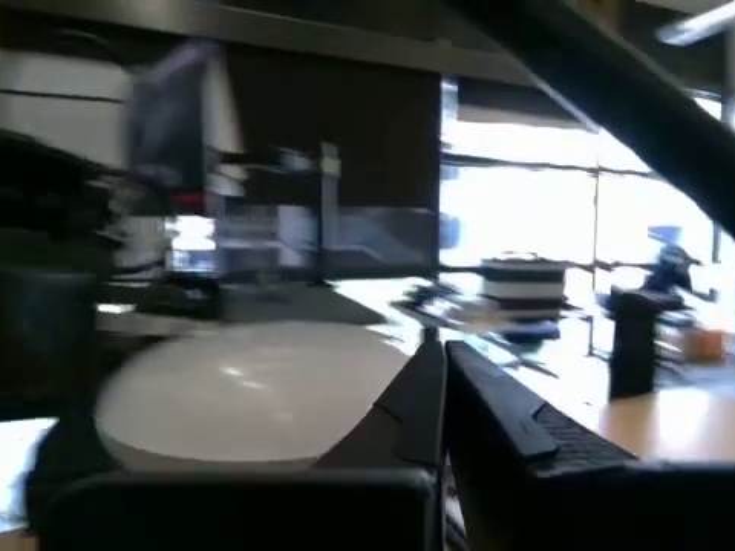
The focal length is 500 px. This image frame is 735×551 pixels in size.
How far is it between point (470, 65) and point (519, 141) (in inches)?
26.61

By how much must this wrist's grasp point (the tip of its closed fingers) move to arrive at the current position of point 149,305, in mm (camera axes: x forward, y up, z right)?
(137, 4, -122)

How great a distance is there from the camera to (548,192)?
150.06 inches

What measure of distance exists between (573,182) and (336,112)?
1.970 meters

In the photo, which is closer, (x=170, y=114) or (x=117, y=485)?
(x=117, y=485)

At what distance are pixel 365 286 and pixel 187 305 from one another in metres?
3.187

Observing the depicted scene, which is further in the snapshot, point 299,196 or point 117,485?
point 299,196

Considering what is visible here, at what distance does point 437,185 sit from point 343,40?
1.143m

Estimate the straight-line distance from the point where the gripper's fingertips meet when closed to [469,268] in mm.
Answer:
3638

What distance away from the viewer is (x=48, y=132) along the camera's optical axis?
8.007 ft

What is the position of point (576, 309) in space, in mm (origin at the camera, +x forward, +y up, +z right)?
(2280, -163, 991)

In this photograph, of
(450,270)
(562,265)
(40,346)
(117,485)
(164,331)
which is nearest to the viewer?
(117,485)

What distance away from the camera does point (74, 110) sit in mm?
2474

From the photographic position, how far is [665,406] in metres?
0.997

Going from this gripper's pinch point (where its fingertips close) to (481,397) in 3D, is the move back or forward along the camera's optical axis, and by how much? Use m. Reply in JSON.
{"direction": "back", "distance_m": 0.033}

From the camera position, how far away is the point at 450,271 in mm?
3629

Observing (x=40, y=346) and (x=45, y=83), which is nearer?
(x=40, y=346)

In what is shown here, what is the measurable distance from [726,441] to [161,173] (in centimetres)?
117.9

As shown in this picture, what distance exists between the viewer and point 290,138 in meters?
3.221

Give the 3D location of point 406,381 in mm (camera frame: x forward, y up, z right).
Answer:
(82, -18, 7)

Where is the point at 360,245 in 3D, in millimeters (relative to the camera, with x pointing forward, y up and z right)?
(3443, 206, -40)

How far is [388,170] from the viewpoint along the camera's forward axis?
3430 millimetres

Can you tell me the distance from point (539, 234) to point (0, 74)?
134.93 inches

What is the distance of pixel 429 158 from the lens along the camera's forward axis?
11.519 feet

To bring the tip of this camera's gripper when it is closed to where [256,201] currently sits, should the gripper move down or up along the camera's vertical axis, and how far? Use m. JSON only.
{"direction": "up", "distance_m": 0.474}

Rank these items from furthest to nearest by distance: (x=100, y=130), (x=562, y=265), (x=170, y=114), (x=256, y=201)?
(x=256, y=201) > (x=100, y=130) > (x=562, y=265) > (x=170, y=114)

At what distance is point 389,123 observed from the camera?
3.397 m
